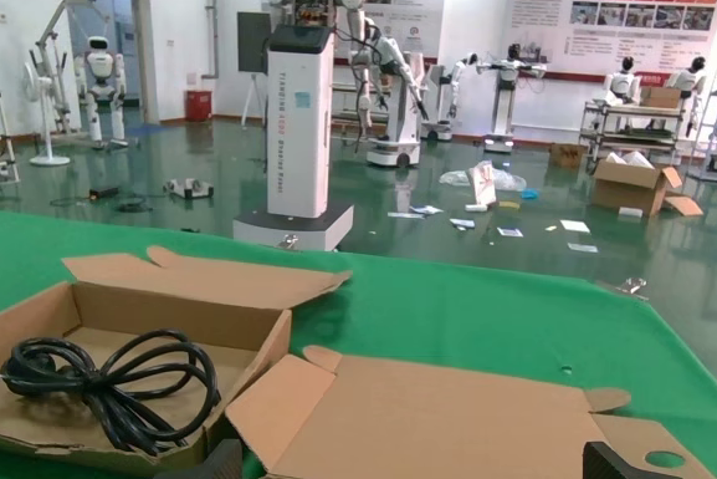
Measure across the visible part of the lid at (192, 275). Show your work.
Actual size ≈ 31.1 cm
Opposite edges: (65, 258), (326, 293)
Size in the image = √((326 - 65)² + (293 - 258)²) = 263 px
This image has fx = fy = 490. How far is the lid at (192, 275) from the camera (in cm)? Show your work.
Depth = focal length × actual size / size in the image = 490 × 31.1 / 263 = 57.9 cm
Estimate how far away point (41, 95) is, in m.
4.821
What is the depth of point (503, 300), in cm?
67.8
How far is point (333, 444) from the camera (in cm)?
34.7
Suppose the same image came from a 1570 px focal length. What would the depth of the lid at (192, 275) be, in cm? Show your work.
Depth = focal length × actual size / size in the image = 1570 × 31.1 / 263 = 185.7 cm
